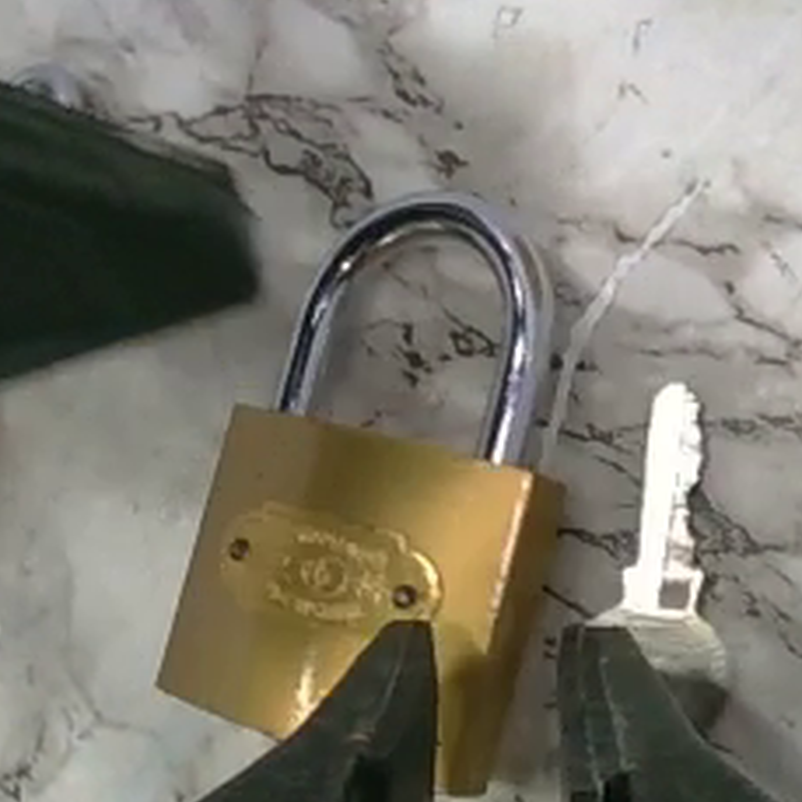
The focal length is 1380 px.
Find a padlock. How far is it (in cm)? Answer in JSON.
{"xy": [341, 534], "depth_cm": 16.8}
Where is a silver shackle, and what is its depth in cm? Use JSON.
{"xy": [397, 225], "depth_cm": 18.9}
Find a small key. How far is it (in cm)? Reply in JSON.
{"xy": [663, 593], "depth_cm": 16.8}
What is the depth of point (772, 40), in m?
0.175
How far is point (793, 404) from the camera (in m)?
0.166
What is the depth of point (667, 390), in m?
0.172
